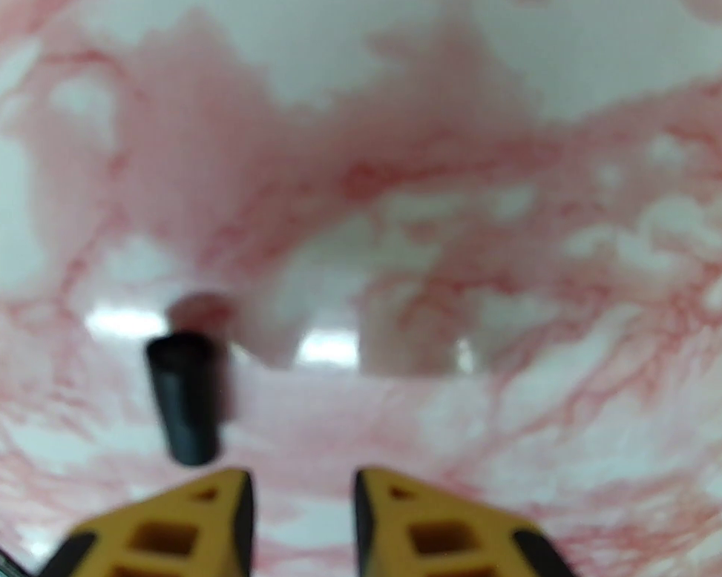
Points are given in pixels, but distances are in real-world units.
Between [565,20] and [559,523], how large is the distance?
0.492 ft

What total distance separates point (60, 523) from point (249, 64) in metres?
0.187

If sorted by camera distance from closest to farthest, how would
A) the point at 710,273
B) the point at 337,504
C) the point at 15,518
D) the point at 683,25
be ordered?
the point at 683,25 < the point at 710,273 < the point at 337,504 < the point at 15,518

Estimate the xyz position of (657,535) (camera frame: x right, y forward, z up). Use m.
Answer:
(0.132, 0.160, -0.109)

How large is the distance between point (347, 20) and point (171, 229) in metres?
0.053

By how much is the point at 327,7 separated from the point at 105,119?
0.155 ft

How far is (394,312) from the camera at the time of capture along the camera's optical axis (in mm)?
102

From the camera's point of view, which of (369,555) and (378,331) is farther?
(378,331)

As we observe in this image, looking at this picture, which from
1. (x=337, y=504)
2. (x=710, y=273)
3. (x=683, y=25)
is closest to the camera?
(x=683, y=25)

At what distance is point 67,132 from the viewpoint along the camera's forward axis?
0.083m

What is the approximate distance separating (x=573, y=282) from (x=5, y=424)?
17.0 cm

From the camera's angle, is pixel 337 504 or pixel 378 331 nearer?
pixel 378 331

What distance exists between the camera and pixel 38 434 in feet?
0.415

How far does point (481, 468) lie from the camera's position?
0.417 ft

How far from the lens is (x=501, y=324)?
0.104 metres

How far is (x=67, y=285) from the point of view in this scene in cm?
10.0

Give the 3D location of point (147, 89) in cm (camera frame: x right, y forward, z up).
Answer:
(-3.9, 8.0, 3.6)

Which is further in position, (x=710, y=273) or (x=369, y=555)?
(x=710, y=273)

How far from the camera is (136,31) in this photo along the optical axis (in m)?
0.074

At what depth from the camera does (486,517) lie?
0.071 m

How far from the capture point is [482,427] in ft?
0.391

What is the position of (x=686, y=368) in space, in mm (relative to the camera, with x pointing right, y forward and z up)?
(92, 113, -24)

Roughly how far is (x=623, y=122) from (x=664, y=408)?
8.5cm
